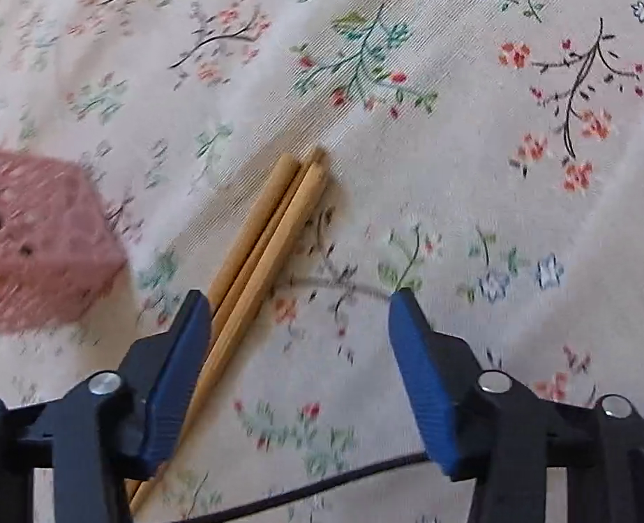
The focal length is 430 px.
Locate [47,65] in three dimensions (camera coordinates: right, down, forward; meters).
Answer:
(-0.184, -0.124, 0.221)

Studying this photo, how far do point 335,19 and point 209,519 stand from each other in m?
0.236

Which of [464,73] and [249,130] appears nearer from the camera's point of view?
[464,73]

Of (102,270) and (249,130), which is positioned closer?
(249,130)

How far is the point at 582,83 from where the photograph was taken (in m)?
0.114

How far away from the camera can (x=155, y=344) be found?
9.3 cm

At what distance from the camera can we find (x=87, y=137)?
0.692ft

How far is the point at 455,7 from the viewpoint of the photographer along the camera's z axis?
128 mm

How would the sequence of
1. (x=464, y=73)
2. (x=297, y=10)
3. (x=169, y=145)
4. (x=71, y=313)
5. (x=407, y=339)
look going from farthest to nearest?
(x=71, y=313), (x=169, y=145), (x=297, y=10), (x=464, y=73), (x=407, y=339)

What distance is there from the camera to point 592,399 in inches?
4.67

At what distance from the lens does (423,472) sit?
14.3 centimetres

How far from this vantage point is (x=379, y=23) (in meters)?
0.140

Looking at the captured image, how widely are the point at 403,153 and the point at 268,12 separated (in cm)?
8.7

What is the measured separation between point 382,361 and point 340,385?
0.74 inches

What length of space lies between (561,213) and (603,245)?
0.018 m

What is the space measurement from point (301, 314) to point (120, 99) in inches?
5.88

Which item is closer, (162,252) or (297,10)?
(297,10)

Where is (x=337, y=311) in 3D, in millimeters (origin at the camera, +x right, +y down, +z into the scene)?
(6, 18, 154)

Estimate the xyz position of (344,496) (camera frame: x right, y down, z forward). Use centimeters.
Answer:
(1.0, 9.5, 15.5)

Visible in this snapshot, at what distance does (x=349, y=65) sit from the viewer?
0.146 metres

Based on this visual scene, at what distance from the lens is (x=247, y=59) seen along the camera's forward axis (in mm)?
164

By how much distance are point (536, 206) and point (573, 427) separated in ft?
0.244

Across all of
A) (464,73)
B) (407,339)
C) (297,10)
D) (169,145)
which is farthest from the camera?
(169,145)
